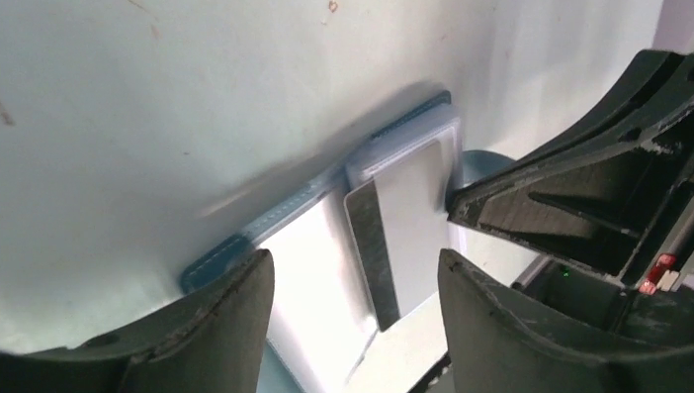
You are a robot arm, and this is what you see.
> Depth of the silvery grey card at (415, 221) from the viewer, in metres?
0.196 metres
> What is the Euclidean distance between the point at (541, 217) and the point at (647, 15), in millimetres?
412 millimetres
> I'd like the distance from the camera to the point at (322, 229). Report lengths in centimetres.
17.1 centimetres
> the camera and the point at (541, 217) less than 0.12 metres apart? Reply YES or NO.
NO
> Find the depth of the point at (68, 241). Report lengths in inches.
4.5 inches
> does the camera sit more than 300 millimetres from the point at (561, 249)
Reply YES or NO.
NO
